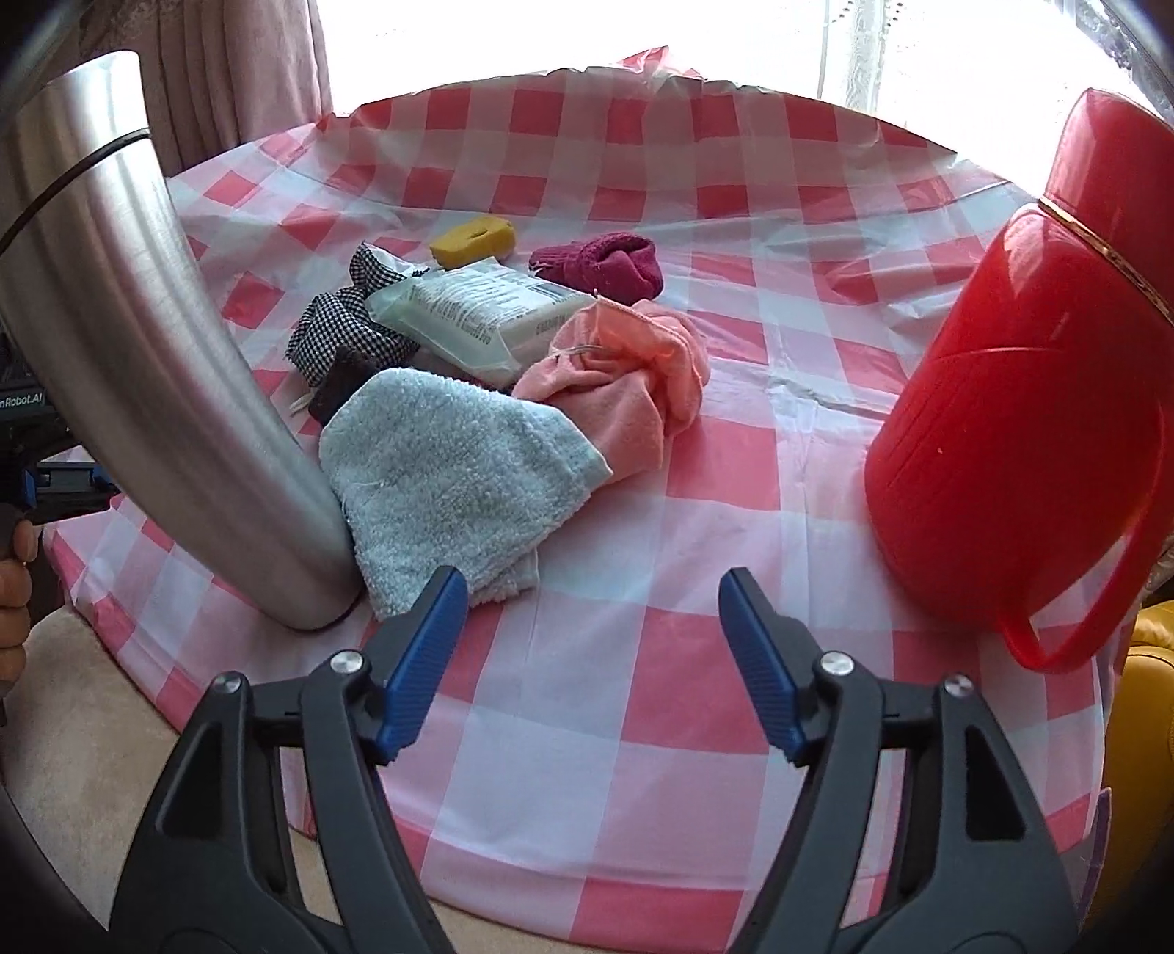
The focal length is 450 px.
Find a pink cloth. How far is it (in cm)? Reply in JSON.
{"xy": [625, 372], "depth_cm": 19.8}
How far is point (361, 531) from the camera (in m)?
0.16
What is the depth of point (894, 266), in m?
0.30
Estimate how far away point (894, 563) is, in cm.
16.7
